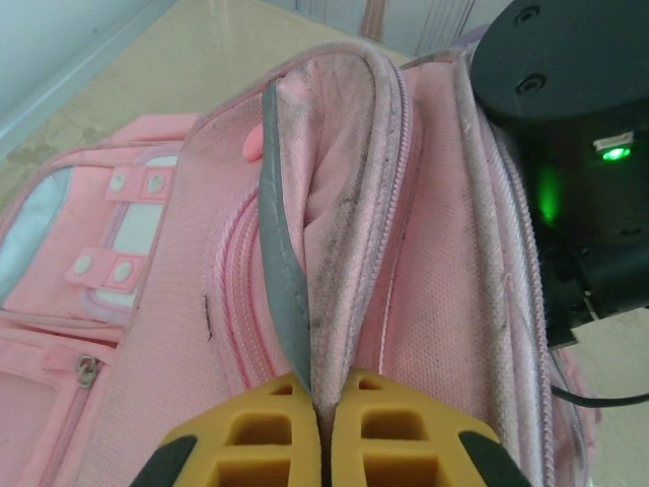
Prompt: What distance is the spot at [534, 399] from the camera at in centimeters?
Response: About 7.7 centimeters.

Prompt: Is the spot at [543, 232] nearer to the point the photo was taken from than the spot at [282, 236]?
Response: No.

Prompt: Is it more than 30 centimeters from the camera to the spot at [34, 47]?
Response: Yes.

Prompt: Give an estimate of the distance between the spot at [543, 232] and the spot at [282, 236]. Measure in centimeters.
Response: About 9.0 centimeters.

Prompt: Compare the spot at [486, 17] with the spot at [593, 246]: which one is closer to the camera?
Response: The spot at [593, 246].

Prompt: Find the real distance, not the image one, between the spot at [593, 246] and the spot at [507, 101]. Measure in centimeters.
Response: About 6.3 centimeters.

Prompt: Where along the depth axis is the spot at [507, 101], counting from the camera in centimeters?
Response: About 9.6 centimeters.

